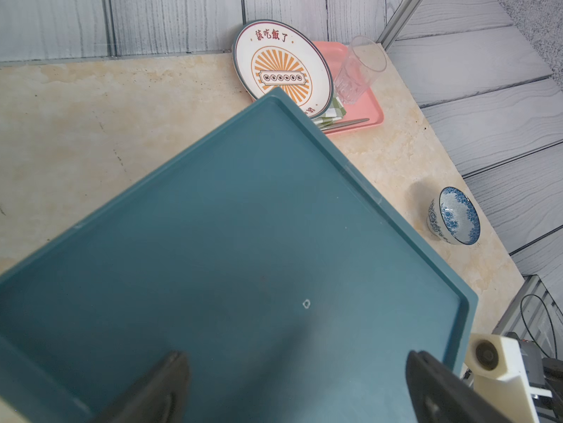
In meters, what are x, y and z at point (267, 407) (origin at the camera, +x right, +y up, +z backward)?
(-0.006, -0.082, -0.102)

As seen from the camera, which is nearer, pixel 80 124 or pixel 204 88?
pixel 80 124

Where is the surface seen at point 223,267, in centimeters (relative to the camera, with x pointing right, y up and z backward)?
(-2.9, -2.6, -11.8)

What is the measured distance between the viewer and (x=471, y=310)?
14.5 cm

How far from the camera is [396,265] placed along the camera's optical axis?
144 mm

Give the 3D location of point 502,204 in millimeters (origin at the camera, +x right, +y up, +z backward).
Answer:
(570, 16, -589)

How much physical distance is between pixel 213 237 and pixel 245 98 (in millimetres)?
370

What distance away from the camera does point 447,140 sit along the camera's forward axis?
2.108 feet

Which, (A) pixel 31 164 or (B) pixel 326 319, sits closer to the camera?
(B) pixel 326 319

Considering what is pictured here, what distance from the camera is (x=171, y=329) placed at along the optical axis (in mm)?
102

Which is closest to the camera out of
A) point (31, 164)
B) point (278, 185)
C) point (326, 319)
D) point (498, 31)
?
point (326, 319)

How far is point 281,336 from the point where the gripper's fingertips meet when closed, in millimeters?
21

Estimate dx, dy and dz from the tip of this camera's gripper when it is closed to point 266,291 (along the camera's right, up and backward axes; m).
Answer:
(-0.011, 0.016, -0.026)

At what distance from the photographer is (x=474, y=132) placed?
1.941ft

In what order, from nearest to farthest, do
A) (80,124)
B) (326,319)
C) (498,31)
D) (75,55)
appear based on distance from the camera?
(326,319)
(80,124)
(75,55)
(498,31)

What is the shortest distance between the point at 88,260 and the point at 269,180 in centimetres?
9.2

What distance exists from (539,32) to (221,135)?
71.0 cm

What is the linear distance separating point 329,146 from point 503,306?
0.618 meters

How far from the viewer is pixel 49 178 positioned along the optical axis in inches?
11.53

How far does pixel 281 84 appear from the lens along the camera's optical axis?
0.449 metres

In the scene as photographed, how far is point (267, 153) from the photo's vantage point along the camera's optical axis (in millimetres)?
148

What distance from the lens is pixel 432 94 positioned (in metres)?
0.640

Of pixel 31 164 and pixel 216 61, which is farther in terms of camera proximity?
pixel 216 61

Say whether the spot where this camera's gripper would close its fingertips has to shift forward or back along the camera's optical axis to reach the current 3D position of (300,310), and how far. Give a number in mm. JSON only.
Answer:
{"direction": "forward", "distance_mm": 28}

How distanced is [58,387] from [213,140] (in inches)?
4.72

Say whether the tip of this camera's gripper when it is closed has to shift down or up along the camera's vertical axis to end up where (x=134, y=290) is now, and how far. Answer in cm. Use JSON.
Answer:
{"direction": "up", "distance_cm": 2.3}

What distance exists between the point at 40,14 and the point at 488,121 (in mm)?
845
